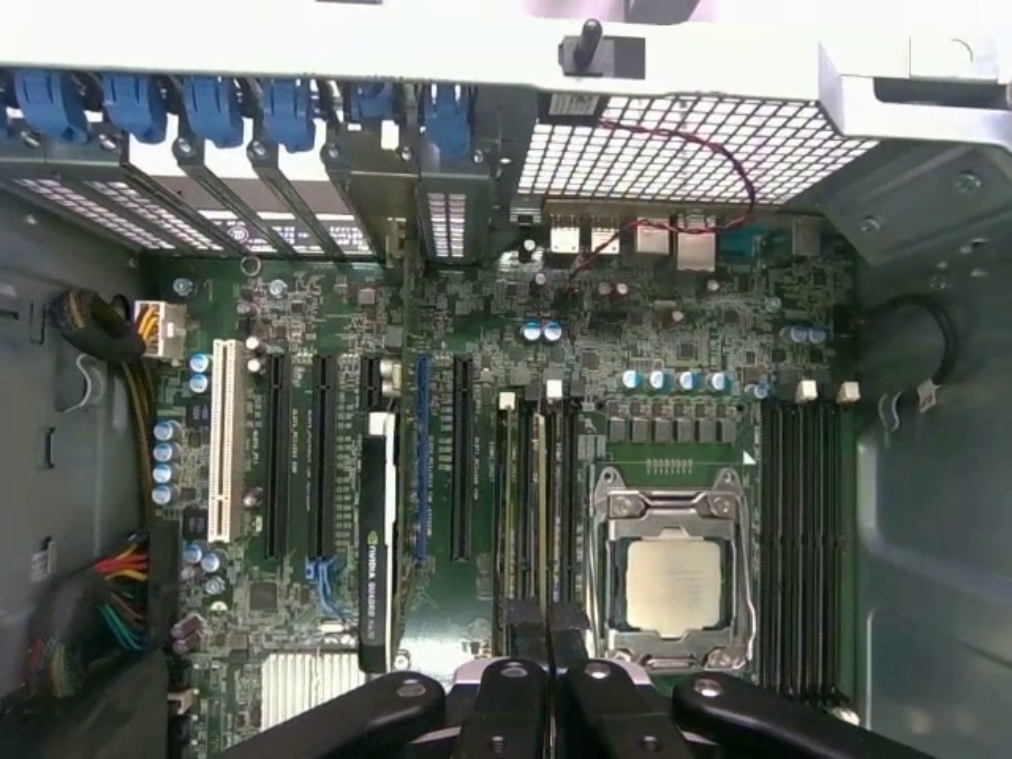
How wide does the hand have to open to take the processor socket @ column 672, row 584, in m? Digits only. 0.073
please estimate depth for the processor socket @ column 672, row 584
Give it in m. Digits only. 0.281
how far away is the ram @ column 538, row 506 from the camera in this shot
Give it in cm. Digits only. 28.3
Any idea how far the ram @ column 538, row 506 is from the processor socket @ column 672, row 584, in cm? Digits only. 7.0
